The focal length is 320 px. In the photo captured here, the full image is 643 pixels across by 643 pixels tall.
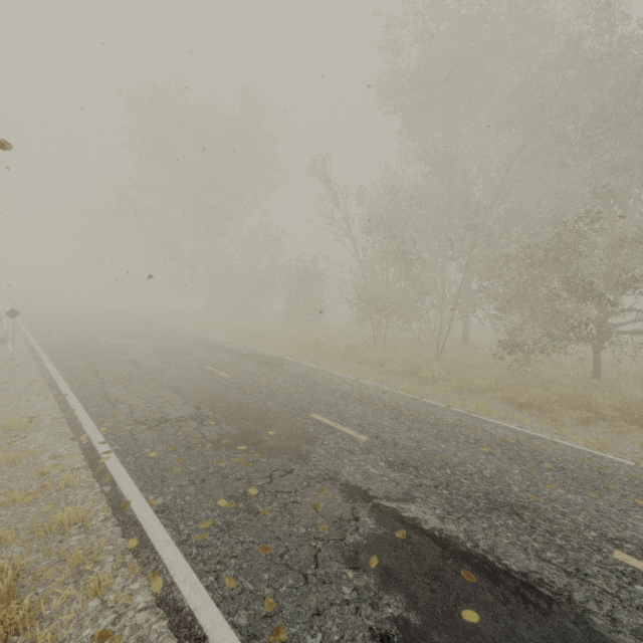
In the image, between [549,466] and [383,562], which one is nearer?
[383,562]

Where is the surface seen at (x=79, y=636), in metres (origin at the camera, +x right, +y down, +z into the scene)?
(-2.02, 2.63, 2.69)

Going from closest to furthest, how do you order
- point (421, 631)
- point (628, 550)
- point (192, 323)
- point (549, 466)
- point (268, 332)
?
point (421, 631), point (628, 550), point (549, 466), point (268, 332), point (192, 323)

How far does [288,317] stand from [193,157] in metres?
14.2

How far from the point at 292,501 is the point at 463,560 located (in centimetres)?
206

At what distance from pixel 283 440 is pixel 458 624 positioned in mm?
3610

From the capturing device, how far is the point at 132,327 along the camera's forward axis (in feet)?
58.3

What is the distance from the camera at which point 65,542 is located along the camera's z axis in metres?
3.63

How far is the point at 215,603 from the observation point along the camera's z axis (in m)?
2.89

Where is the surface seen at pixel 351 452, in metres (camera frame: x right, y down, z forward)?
(0.51, 2.26, 5.55)

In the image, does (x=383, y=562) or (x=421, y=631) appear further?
(x=383, y=562)

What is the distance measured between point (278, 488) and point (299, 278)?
62.0ft

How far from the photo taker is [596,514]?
4.34 meters

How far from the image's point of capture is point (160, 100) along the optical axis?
75.1 ft

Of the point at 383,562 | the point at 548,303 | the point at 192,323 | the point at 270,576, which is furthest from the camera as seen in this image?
the point at 192,323

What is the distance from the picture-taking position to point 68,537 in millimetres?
3689

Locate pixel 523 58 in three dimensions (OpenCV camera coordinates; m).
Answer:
(7.63, -9.90, 12.12)

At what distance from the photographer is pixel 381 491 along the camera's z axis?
4520mm

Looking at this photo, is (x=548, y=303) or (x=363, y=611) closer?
(x=363, y=611)

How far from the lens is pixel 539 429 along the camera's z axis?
795cm

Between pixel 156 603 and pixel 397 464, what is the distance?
3599 mm

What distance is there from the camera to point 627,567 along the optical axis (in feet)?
11.4
